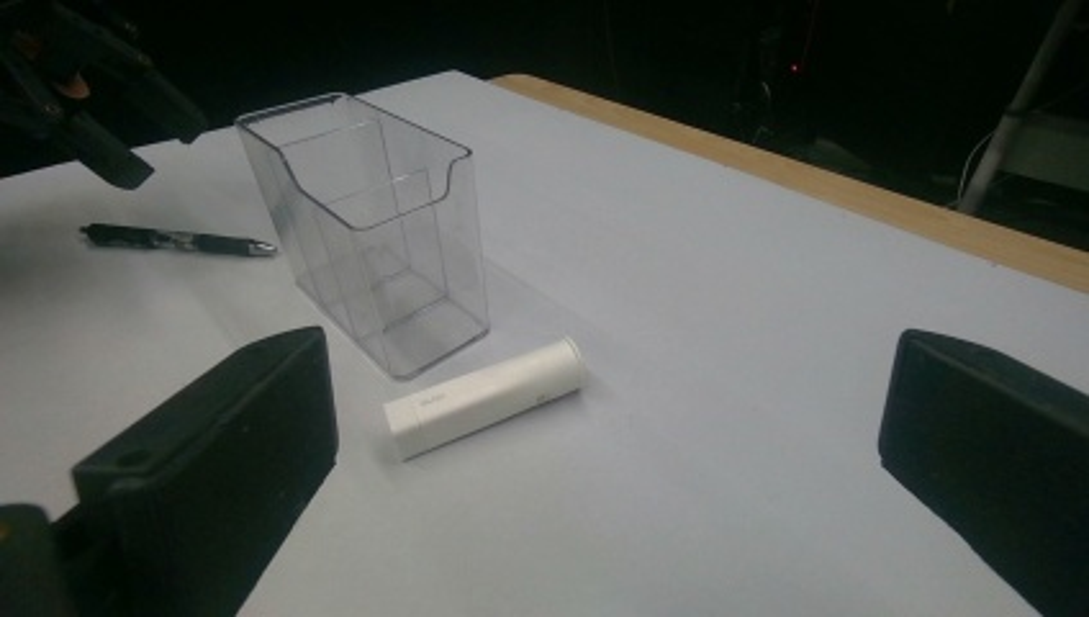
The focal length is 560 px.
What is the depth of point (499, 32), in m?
1.203
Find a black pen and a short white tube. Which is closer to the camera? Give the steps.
Black pen: at (104, 235), depth: about 37.6 cm
Short white tube: at (479, 399), depth: about 24.0 cm
Depths: 24.0 < 37.6
Answer: short white tube
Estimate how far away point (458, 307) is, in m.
0.278
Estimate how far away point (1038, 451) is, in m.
0.063
